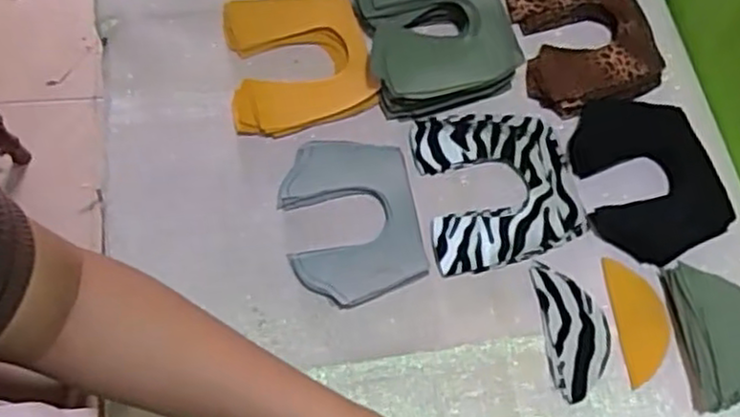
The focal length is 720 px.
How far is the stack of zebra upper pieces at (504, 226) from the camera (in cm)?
67.0
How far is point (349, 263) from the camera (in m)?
0.626
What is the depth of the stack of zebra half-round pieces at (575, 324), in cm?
61.9
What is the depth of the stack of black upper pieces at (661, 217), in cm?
68.6
